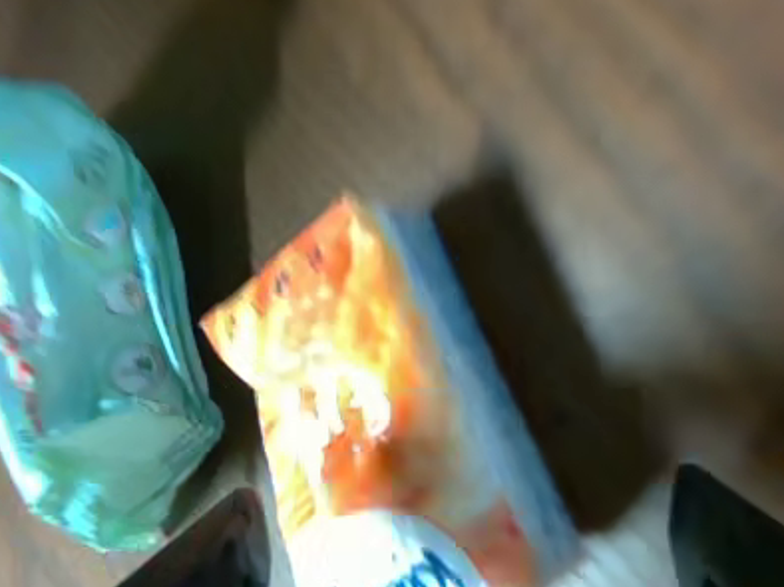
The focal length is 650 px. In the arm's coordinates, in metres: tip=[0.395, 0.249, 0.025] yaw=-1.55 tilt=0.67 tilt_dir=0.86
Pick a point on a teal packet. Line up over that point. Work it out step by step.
Teal packet: at (68, 317)
Going straight down, the gripper lands at: (462, 526)
Error right in the image ≈ -0.098 m
Error up in the image ≈ 0.030 m
Image right, in the arm's axes = (cos(yaw), sin(yaw)) = (cos(-1.55), sin(-1.55)) = (0.021, -1.000)
Image up, in the arm's axes = (-sin(yaw), cos(yaw)) = (1.000, 0.021)
Move = error right × image right + error up × image up = -0.098 × (0.021, -1.000) + 0.030 × (1.000, 0.021) = (0.028, 0.099) m
New position = tip + move = (0.395, 0.249) + (0.028, 0.099) = (0.423, 0.348) m
Distance to move = √(0.028² + 0.099²) = 0.103 m
Lined up before moving (within 0.02 m)? 0.103 ≥ 0.02, so no
